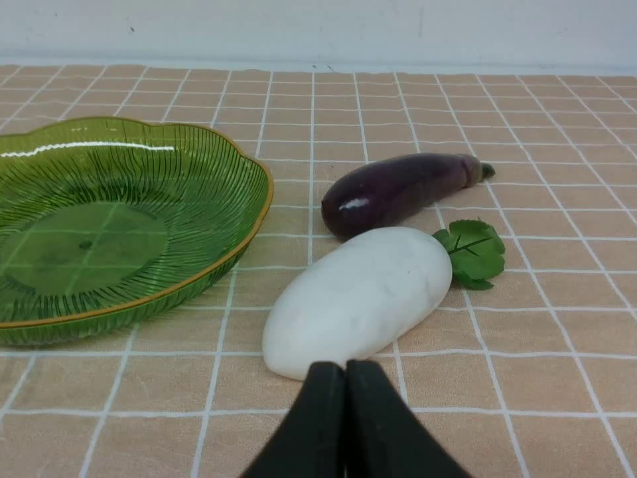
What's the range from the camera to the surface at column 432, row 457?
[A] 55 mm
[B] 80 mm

B

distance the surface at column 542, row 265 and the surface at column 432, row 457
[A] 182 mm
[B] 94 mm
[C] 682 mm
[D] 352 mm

D

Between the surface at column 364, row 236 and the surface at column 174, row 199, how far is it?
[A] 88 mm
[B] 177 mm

B

